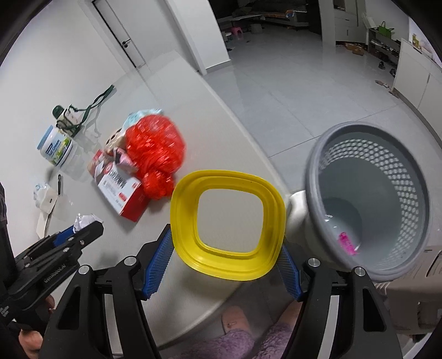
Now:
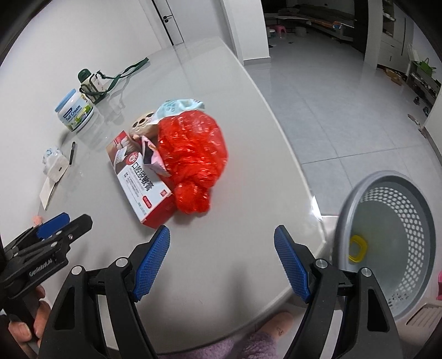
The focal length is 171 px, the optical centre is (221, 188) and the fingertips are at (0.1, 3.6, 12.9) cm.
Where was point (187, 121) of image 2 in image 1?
[145, 124]
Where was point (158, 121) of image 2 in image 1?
[125, 132]
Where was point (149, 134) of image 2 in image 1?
[120, 146]
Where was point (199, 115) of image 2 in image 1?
[153, 117]
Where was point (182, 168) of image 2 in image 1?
[145, 160]
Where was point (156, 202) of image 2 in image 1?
[129, 194]
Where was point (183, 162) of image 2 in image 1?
[145, 155]
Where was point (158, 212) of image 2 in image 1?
[132, 203]
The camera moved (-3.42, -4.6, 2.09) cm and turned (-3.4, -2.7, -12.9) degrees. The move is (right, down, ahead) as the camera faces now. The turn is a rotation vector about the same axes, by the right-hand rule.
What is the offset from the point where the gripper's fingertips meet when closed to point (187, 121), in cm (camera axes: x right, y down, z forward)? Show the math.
Same point in image 1: (145, 124)
Lens distortion: too large to triangulate
Depth ≈ 19.6 cm
Right of the camera ≈ -4.2 cm
Down from the camera ≈ -8.3 cm
From the fingertips = (right, down, depth) - fingertips = (-4.2, -8.3, 19.6) - (0.1, 3.6, 12.9) = (-4.3, -11.9, 6.7) cm
Would the fingertips close on that exact spot? no
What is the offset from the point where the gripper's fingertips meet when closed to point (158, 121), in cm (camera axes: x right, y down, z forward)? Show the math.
Same point in image 1: (125, 132)
Lens distortion: too large to triangulate
Depth ≈ 24.1 cm
Right of the camera ≈ -9.9 cm
Down from the camera ≈ -10.6 cm
From the fingertips = (right, down, depth) - fingertips = (-9.9, -10.6, 24.1) - (0.1, 3.6, 12.9) = (-10.0, -14.2, 11.2) cm
Would the fingertips close on that exact spot? no
